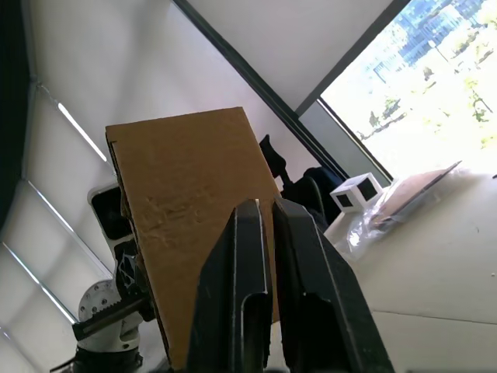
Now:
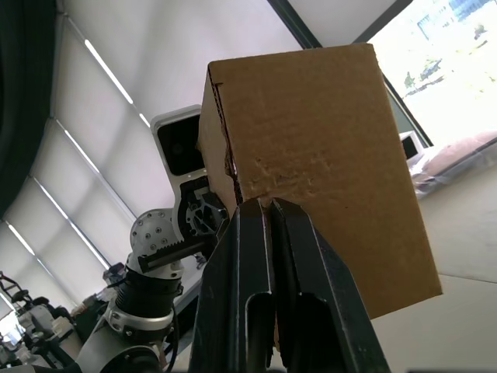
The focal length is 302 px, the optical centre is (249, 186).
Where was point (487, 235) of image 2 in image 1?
[437, 271]
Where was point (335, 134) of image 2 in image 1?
moved
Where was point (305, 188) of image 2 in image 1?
moved
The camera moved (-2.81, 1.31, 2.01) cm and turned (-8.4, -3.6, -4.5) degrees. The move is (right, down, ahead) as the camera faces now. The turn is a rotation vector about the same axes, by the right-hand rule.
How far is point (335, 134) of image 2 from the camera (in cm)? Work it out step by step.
In image 1: it moved, so can't triangulate
Depth: about 10.9 cm
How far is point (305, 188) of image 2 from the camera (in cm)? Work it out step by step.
In image 1: it moved, so can't triangulate
Depth: about 10.6 cm
